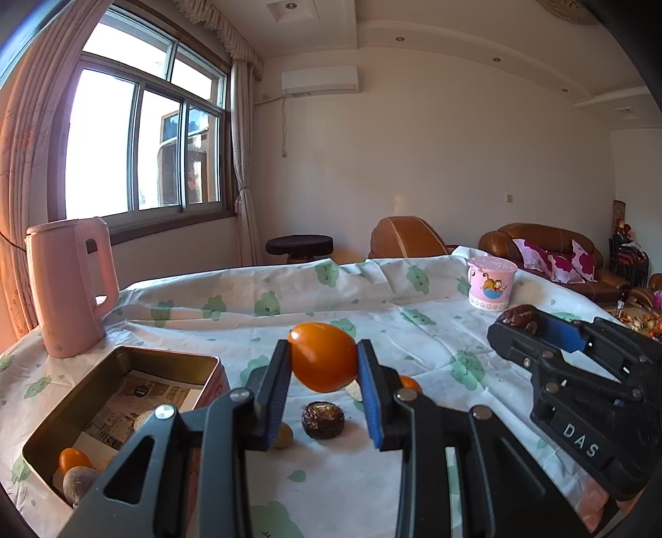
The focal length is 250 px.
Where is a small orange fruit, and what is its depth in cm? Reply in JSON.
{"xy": [325, 357], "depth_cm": 11.0}
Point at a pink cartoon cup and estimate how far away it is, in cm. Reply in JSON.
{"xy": [490, 275], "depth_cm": 37.4}
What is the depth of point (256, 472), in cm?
14.7
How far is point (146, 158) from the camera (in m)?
1.182
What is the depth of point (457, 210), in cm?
229.8
